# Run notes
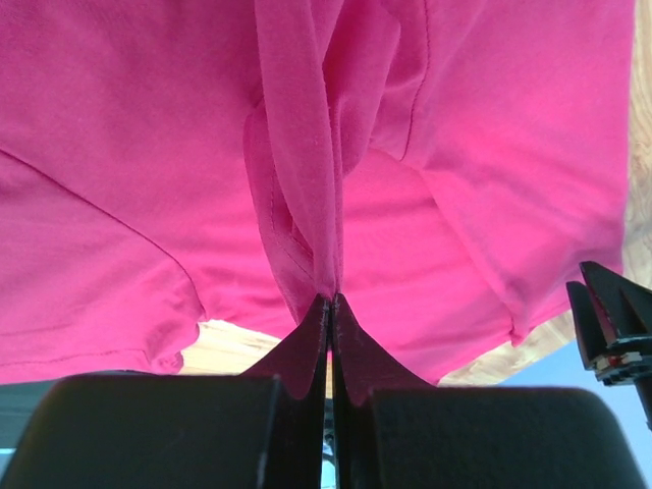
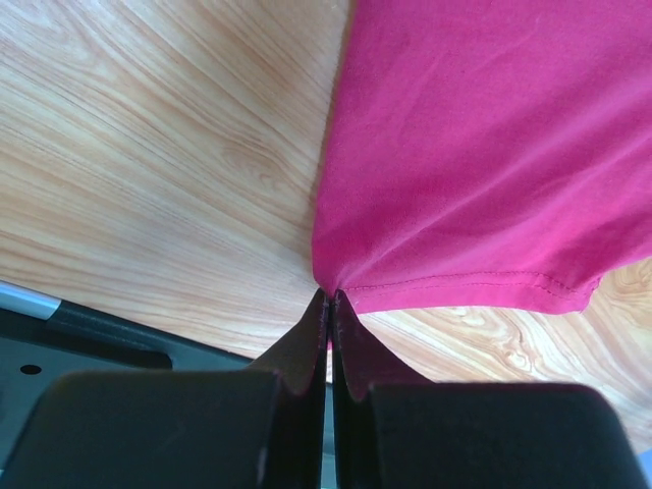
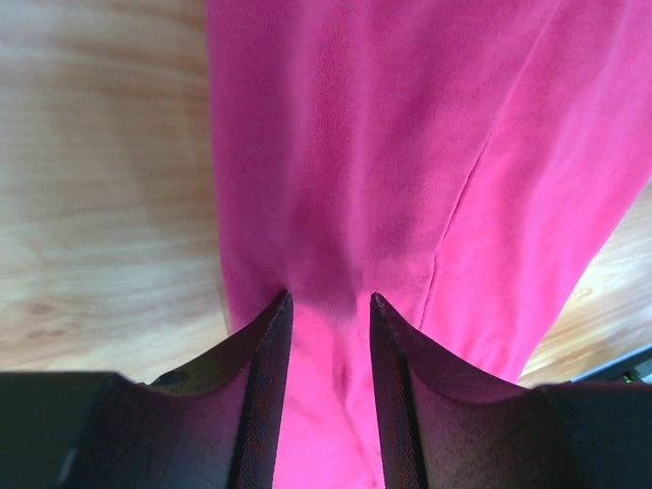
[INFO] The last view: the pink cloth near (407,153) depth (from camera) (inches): 4.9
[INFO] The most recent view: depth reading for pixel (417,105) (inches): 4.5
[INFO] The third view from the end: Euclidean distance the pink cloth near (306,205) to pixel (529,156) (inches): 7.2
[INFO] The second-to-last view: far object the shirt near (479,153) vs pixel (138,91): shirt near (479,153)
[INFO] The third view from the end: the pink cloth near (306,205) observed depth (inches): 5.8
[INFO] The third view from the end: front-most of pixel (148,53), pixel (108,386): pixel (108,386)
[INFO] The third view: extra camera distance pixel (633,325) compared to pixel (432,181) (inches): 9.3
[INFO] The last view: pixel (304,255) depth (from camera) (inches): 5.3
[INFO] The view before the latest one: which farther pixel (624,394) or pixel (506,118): pixel (624,394)
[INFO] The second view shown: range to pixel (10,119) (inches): 3.7
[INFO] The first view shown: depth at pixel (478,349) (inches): 19.8
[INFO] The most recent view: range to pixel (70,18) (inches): 3.0
